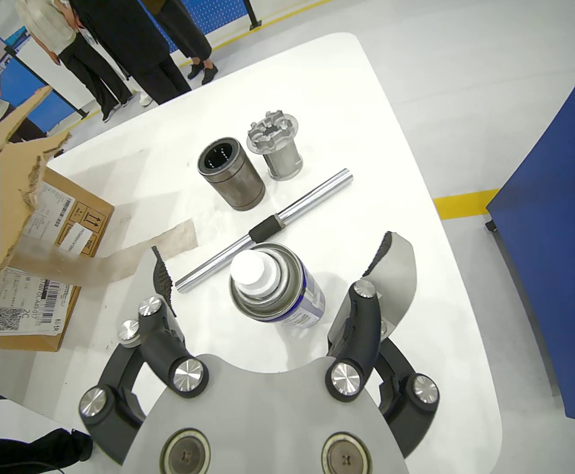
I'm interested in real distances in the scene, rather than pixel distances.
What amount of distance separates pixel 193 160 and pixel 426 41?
5.941ft

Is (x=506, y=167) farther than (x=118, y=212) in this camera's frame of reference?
Yes

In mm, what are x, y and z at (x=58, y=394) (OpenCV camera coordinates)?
(-279, 210, 244)

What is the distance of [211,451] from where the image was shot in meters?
0.045

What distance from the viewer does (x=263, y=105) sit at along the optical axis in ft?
1.132

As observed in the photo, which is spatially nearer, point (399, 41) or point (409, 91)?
point (409, 91)

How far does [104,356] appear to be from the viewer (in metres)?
0.245

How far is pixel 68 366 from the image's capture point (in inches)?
10.13

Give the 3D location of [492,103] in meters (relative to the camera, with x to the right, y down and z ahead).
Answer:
(1.047, -0.620, 0.936)

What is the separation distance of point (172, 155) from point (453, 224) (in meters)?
0.945

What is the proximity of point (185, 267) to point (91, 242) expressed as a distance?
0.620 ft

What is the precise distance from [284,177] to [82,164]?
55.4cm

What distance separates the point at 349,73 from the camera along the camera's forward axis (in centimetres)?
30.8

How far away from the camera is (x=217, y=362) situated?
0.062 metres

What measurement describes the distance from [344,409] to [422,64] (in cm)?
175.1

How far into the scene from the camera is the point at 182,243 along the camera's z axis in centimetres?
27.7

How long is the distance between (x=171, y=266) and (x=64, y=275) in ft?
0.530

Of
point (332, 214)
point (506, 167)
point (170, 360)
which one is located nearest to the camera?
point (170, 360)

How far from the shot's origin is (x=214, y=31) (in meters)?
2.231

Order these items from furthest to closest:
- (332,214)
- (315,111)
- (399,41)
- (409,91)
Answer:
(399,41)
(409,91)
(315,111)
(332,214)

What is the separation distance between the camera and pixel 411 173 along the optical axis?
210 millimetres

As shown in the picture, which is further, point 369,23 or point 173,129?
point 369,23

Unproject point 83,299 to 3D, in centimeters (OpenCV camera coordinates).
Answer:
(-27.8, 10.0, 29.6)
